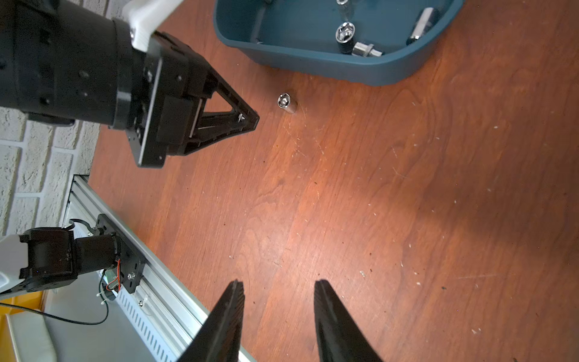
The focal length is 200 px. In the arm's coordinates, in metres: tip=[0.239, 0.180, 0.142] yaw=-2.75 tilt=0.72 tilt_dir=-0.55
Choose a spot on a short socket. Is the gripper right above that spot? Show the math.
Short socket: at (288, 104)
Where the gripper would land: (341, 243)
Error right in the image ≈ -0.053 m
Error up in the image ≈ 0.144 m
Image right, in the arm's axes = (cos(yaw), sin(yaw)) = (cos(-2.75), sin(-2.75)) = (-0.924, -0.382)
Image up, in the arm's axes = (-sin(yaw), cos(yaw)) = (0.382, -0.924)
Move = error right · image right + error up · image up = -0.053 · (-0.924, -0.382) + 0.144 · (0.382, -0.924) = (0.104, -0.113) m
Goal = tip + move = (0.239, 0.180) + (0.104, -0.113) = (0.343, 0.067) m
Distance to move = √(0.104² + (-0.113)²) = 0.154 m
Lined up (within 0.02 m)? 0.154 ≥ 0.02, so no
